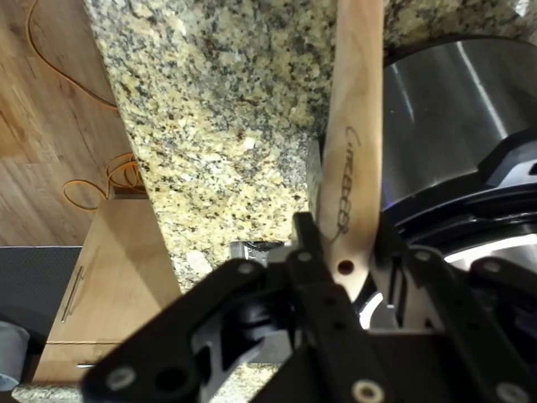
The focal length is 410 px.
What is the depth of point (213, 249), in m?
0.613
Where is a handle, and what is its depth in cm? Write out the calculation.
Pixel: (349, 191)
Endpoints: (324, 146), (381, 152)
Size in the image = sqrt((381 - 324)^2 + (152 - 146)^2) = 57 px
Actual size: about 2.1 cm
Depth = focal length * actual size / size in the image = 410 * 2.1 / 57 = 15.1 cm
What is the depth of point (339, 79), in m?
0.149
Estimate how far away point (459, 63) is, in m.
0.302
